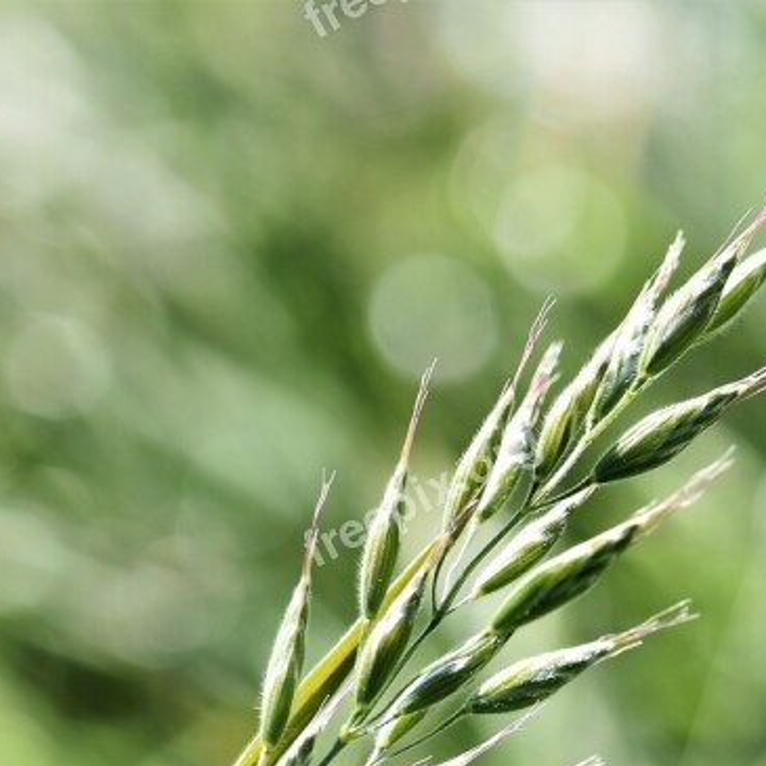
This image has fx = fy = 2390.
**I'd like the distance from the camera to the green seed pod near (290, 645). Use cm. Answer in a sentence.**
In camera coordinates, the green seed pod near (290, 645) has a depth of 16.6 cm.

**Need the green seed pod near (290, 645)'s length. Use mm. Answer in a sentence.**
Lengthwise, the green seed pod near (290, 645) comes in at around 19 mm.

